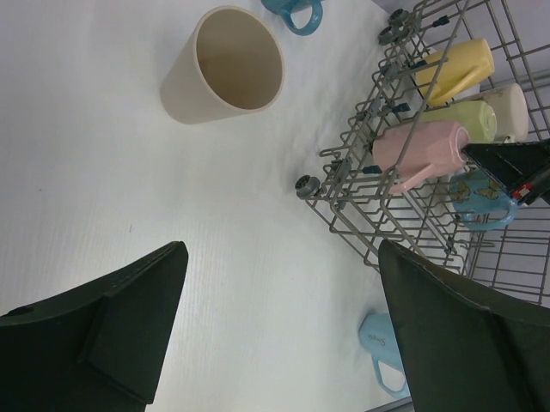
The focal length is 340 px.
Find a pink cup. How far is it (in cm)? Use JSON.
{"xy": [432, 156], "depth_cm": 44.5}
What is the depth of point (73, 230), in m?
0.32
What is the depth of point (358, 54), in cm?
55.4
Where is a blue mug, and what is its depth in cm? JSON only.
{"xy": [308, 29], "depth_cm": 39.4}
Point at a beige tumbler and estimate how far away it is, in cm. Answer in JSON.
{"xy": [226, 73], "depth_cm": 36.0}
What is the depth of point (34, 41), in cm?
30.1
